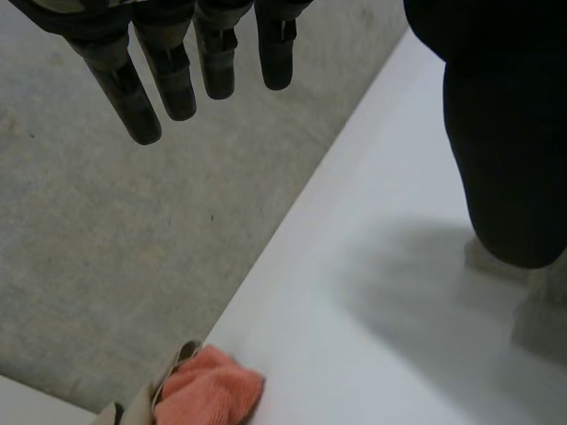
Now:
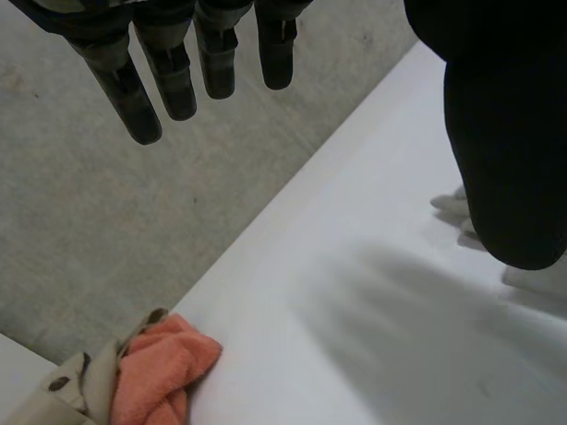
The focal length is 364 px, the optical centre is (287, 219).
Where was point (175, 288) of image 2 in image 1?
[206, 314]
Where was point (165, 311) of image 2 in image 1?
[198, 343]
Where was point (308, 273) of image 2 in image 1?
[351, 279]
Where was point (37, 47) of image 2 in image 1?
[25, 85]
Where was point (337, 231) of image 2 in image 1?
[376, 225]
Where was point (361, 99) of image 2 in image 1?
[371, 80]
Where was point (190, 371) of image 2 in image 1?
[232, 414]
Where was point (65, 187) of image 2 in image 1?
[75, 226]
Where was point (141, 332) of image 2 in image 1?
[174, 371]
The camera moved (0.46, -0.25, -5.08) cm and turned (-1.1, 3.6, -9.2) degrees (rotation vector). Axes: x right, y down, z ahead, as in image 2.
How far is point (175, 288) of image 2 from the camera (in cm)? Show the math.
In image 1: (206, 314)
Lens distortion: small
With the camera's turn undone = (206, 314) rotated by (1.1, -3.6, 9.2) degrees = (168, 292)
Disparity in x = 168 - 175 = -7 px, too small to triangulate
Depth by eye ~ 63.9 cm
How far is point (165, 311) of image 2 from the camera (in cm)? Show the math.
In image 1: (198, 343)
Lens distortion: small
With the camera's turn undone = (198, 343) rotated by (1.1, -3.6, 9.2) degrees = (156, 320)
Disparity in x = 156 - 165 = -9 px, too small to triangulate
Depth by eye ~ 48.3 cm
